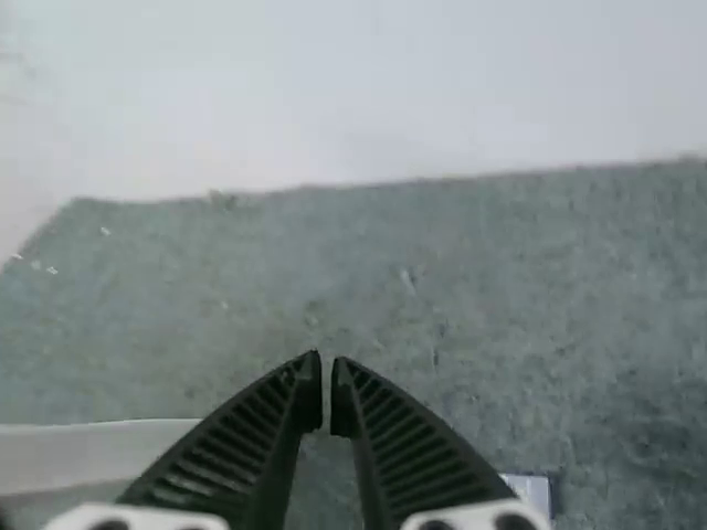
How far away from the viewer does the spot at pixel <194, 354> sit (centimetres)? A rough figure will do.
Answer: About 43 centimetres.
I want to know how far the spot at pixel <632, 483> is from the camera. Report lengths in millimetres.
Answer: About 257 millimetres.
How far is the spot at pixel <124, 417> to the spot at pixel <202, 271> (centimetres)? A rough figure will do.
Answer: About 15 centimetres.
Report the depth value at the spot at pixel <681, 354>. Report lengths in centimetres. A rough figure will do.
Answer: About 29 centimetres.
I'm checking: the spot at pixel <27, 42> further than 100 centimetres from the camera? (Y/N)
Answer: N.
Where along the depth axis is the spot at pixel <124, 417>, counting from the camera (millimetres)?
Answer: About 411 millimetres.
